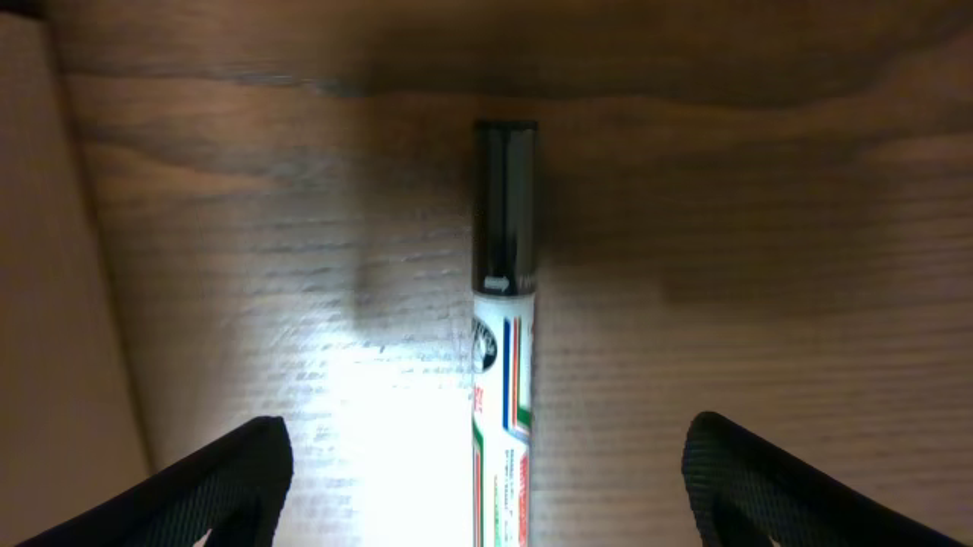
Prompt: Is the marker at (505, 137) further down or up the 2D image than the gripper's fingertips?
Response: up

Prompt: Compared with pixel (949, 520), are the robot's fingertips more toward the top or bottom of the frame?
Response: top

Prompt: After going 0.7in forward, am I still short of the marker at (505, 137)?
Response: yes

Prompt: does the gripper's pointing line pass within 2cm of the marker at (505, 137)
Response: no

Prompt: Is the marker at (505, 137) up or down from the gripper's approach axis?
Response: up

